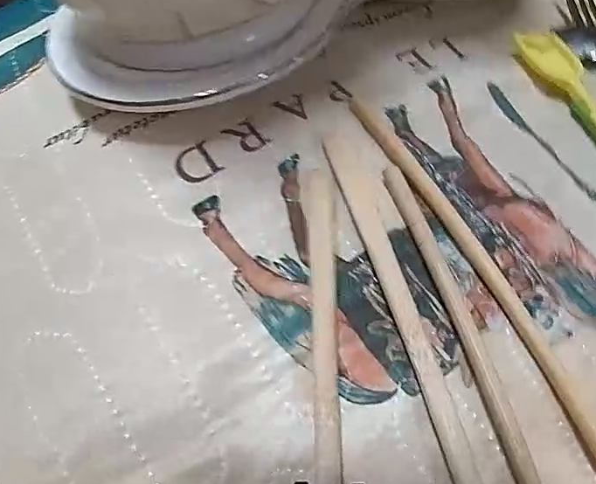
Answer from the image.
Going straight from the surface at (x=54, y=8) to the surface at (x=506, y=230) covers 197 millimeters.
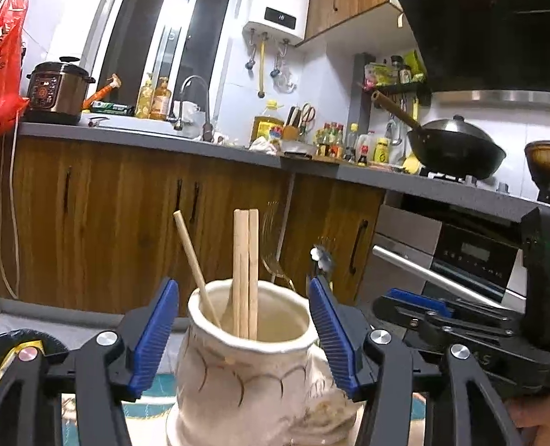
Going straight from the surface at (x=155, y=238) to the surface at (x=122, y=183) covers 231 millimeters.
